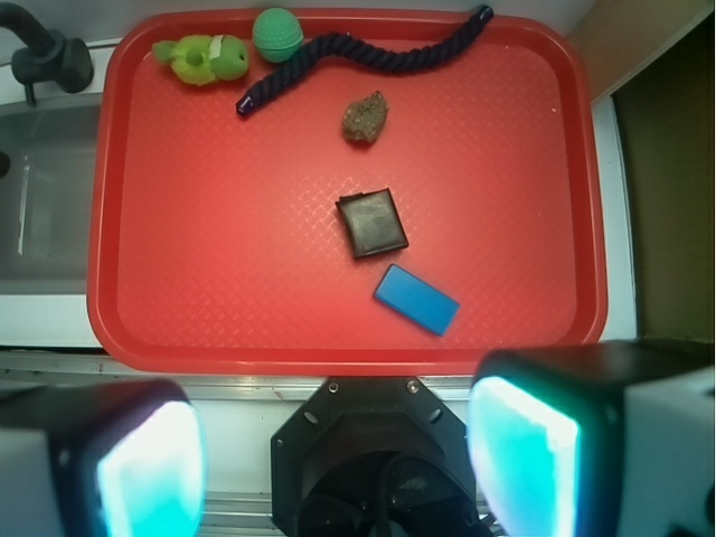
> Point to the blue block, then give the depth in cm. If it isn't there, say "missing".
[415, 298], 28.2 cm
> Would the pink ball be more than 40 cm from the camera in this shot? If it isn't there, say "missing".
missing
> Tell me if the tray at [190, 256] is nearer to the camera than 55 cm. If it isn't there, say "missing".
yes
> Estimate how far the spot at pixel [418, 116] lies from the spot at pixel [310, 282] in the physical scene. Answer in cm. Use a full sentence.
Measured in 3D, the distance from the spot at pixel [310, 282] to the spot at pixel [418, 116] is 16.3 cm.
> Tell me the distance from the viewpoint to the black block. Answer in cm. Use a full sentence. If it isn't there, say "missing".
From where the picture was taken, the black block is about 27.8 cm away.
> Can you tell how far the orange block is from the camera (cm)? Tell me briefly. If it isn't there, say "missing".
missing
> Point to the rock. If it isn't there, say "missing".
[367, 118]
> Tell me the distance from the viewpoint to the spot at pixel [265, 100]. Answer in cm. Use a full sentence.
The spot at pixel [265, 100] is at a depth of 29.4 cm.
